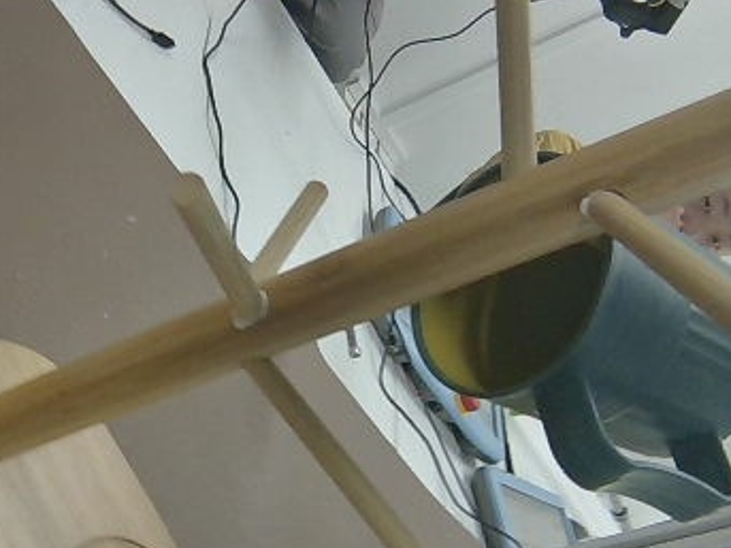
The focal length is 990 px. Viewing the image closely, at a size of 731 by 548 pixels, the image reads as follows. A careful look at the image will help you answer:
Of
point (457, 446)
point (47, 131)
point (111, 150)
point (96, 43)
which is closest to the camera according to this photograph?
point (47, 131)

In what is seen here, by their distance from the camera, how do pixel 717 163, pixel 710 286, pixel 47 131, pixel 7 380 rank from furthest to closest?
1. pixel 47 131
2. pixel 7 380
3. pixel 717 163
4. pixel 710 286

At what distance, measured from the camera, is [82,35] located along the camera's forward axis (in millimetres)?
775

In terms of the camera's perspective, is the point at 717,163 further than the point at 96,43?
No

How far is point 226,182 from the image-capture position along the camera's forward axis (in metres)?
0.918

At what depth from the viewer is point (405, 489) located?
75.7 cm

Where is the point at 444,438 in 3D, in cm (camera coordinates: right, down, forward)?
(9.3, 19.6, 119.9)

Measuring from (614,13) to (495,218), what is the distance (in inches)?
41.23

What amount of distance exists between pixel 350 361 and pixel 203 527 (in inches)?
21.64

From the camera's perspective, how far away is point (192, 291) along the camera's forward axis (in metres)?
0.567

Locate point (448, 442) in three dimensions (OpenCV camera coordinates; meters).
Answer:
(0.098, 0.202, 1.208)

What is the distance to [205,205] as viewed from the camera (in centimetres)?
25.3

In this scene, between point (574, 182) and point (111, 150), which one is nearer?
point (574, 182)

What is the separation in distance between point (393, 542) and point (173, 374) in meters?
0.090

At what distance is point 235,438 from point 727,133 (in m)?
0.350

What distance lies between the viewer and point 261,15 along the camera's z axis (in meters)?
1.185

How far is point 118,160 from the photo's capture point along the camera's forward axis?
0.544m

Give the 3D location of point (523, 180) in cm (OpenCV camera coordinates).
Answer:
(4.4, -2.7, 29.1)

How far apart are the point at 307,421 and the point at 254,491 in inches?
9.56

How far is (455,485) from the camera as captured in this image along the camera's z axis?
3.851 ft

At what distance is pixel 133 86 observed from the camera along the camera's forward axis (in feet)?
2.701

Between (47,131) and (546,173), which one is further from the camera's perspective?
(47,131)

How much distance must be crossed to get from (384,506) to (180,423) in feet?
0.690
